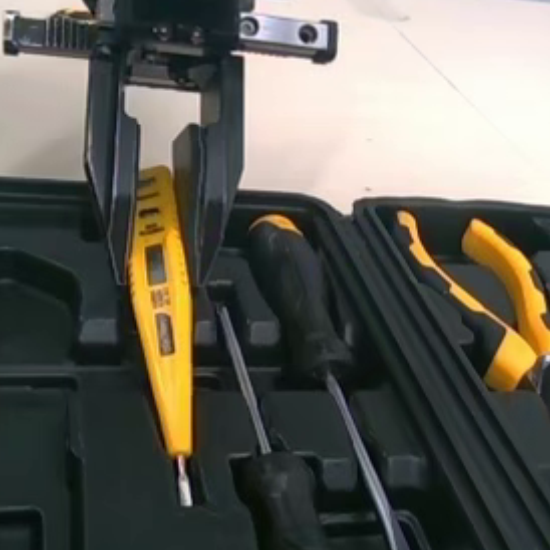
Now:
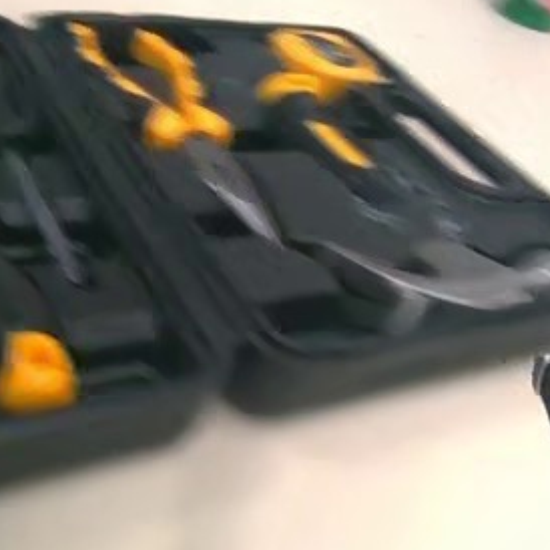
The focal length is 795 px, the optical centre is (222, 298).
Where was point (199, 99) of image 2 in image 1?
[546, 317]
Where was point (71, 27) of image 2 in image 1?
[399, 217]
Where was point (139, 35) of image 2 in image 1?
[474, 227]
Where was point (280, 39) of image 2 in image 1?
out of view
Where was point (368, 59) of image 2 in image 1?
out of view
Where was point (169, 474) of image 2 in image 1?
out of view
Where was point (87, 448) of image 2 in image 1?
out of view
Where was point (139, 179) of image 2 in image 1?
[488, 439]
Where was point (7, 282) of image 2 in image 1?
out of view
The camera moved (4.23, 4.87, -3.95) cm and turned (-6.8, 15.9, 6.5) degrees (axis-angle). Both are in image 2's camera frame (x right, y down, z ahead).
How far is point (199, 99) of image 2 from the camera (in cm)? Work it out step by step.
Match in image 1: (546, 317)
Lens distortion: small
With the camera's turn undone = (546, 317) rotated by (6.8, -15.9, -6.5) degrees = (306, 201)
Parallax in x = 306 - 199 = 107 px
Pixels from centre = 306 - 222 = 84 px
Depth = (focal length * move right - pixels from centre * move ahead) / parallax = (795 * 4.23 - 84 * (-3.95)) / 107 = (3362.85 - (-331.8)) / 107 = 3694.65 / 107 = 34.5 cm
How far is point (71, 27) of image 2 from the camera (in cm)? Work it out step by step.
Match in image 1: (399, 217)
Lens distortion: small
With the camera's turn undone = (399, 217) rotated by (6.8, -15.9, -6.5) degrees = (161, 115)
Parallax in x = 161 - 71 = 90 px
Pixels from centre = 161 - 222 = -61 px
Depth = (focal length * move right - pixels from centre * move ahead) / parallax = (795 * 4.23 - (-61) * (-3.95)) / 90 = (3362.85 - 240.95) / 90 = 3121.9 / 90 = 34.7 cm
